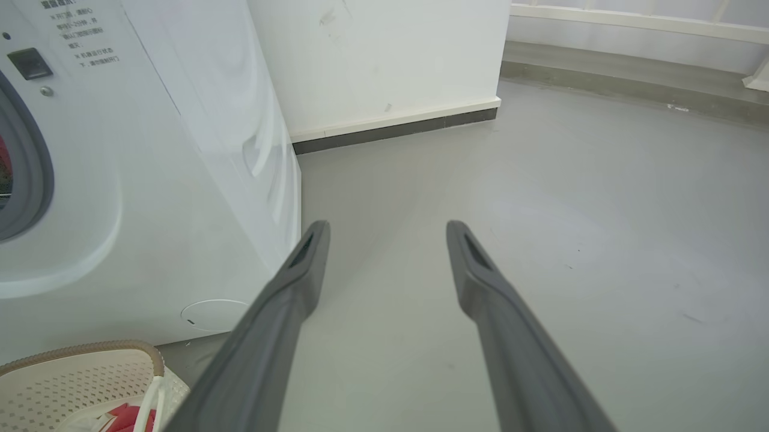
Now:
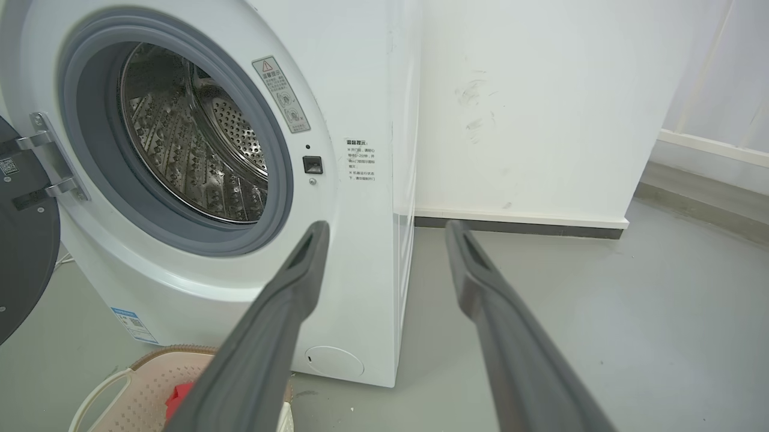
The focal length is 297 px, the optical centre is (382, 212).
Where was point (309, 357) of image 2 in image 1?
[189, 320]
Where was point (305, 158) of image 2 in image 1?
[13, 56]
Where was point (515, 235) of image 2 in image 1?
[402, 138]
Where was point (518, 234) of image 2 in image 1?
[405, 136]
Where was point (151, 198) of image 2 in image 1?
out of view
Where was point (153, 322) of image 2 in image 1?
out of view
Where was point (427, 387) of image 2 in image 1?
[335, 305]
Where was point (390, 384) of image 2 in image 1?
hidden
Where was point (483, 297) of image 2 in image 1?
on the gripper
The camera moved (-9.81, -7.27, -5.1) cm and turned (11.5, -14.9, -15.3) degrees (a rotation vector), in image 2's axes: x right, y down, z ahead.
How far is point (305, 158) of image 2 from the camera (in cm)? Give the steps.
In image 1: (13, 56)
Lens distortion: too large to triangulate
Depth by eye ≈ 35.8 cm
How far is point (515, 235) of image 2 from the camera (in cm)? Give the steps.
In image 1: (402, 138)
Lens distortion: small
Corrected for the turn = (402, 138) rotated by (-11.5, 14.9, 15.3) degrees = (492, 215)
Parallax in x = 492 − 515 = -23 px
Pixels from centre = 492 − 382 = 110 px
Depth = (focal length × move right − pixels from centre × move ahead) / parallax = (297 × (-9.81) − 110 × (-5.1)) / (-23) = (-2913.57 − (-561)) / (-23) = -2352.57 / (-23) = 102.3 cm
